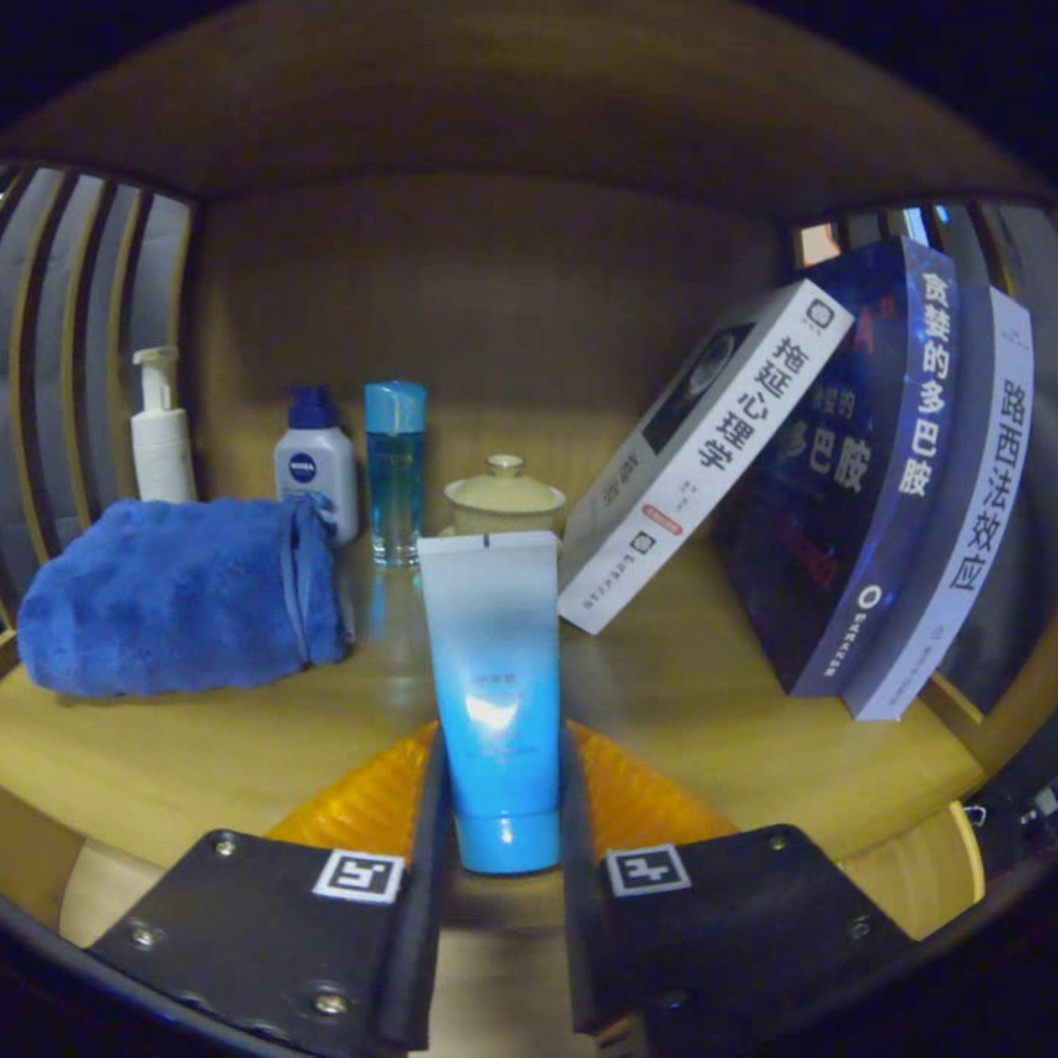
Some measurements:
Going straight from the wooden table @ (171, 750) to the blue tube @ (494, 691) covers 154 mm.
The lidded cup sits 303 mm from the camera.
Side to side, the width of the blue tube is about 32 mm.
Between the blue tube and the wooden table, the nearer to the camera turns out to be the blue tube.
